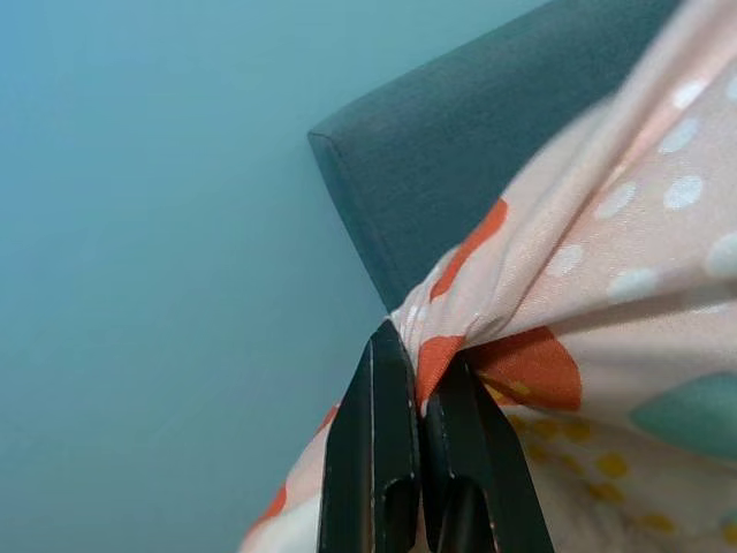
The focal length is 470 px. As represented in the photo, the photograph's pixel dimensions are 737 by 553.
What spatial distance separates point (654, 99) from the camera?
0.267 feet

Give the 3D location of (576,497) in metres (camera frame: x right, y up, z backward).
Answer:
(0.047, -0.052, -0.106)

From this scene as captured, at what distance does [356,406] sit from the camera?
0.079 meters

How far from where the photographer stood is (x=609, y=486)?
0.332ft

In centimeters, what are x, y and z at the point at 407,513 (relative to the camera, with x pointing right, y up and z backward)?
(0.6, -3.6, -6.9)

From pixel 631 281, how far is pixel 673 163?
22 millimetres

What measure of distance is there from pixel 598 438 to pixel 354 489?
1.95 inches

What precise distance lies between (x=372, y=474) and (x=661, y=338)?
4.7 centimetres

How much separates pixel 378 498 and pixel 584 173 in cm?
6.2

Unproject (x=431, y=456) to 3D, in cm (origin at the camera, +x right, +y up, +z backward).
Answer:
(1.0, -3.0, -7.5)

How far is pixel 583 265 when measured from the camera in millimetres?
74

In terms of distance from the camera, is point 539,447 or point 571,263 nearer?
point 571,263

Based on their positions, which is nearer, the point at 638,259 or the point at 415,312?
the point at 638,259

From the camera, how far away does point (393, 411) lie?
76 mm

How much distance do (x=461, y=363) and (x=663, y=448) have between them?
37 mm

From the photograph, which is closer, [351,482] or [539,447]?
[351,482]

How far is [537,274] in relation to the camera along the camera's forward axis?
0.078 metres

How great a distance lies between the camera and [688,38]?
0.082 m

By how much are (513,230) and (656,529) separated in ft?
0.261

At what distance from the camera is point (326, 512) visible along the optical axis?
67 mm

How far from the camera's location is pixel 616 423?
0.080 meters
